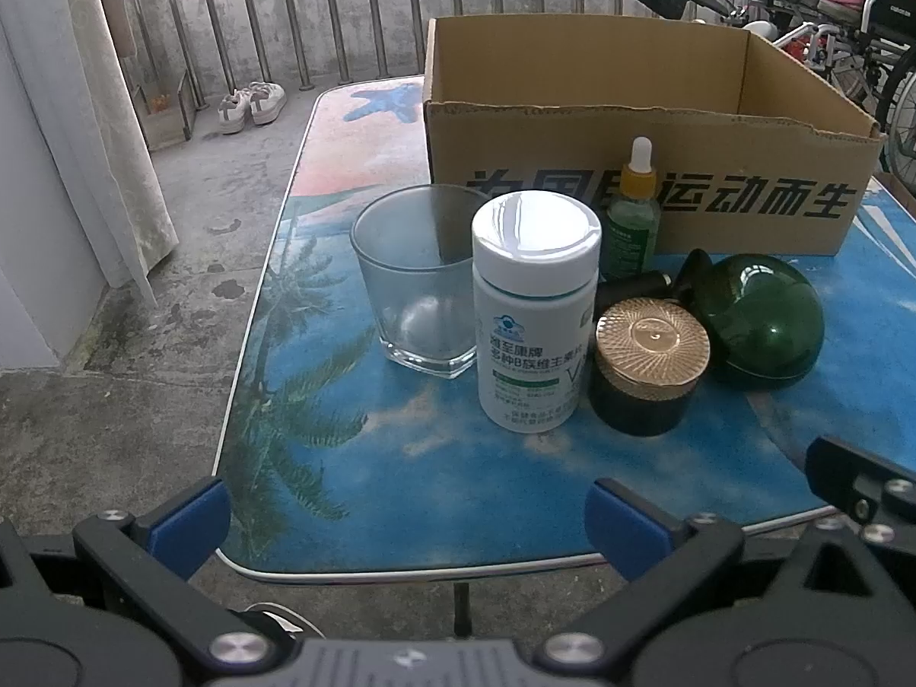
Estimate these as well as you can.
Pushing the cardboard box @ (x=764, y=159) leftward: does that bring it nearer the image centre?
yes
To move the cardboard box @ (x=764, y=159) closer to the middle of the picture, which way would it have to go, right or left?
left
